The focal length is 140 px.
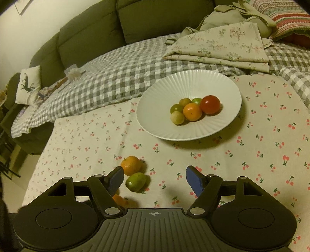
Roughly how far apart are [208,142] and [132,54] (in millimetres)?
478

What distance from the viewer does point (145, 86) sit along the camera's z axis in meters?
0.375

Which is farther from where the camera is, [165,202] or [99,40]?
[99,40]

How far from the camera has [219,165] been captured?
0.673 ft

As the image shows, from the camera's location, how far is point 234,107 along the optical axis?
0.219 meters

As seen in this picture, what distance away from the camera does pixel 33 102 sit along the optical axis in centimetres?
90.8

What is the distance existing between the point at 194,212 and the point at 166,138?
0.170 meters

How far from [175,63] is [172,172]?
11.33 inches

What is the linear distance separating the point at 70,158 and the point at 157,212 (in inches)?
14.55

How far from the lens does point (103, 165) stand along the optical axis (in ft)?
0.937

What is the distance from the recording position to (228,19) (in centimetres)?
36.8

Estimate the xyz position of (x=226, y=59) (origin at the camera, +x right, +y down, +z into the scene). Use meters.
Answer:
(0.183, -0.195, 0.307)

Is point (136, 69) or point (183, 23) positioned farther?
point (183, 23)

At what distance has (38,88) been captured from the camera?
92.5 centimetres

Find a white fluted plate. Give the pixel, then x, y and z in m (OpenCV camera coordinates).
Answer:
[158, 108], at (0.008, -0.055, 0.313)

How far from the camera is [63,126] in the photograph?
47.7 cm

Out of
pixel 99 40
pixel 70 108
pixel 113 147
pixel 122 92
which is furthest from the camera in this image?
pixel 99 40

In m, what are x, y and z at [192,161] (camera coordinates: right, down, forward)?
(0.059, 0.045, 0.227)

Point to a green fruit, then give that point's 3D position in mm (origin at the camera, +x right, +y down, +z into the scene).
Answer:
(136, 181), at (-30, 73, 213)
